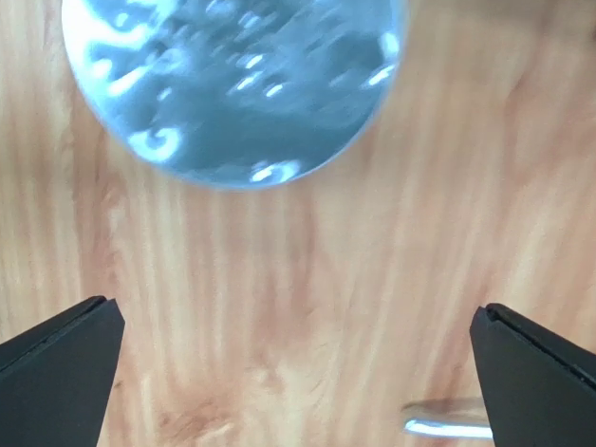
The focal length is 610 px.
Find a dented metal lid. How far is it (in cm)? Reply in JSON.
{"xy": [232, 39], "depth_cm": 15.3}
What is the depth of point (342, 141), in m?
0.16
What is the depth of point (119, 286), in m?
0.30
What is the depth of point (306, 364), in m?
0.33
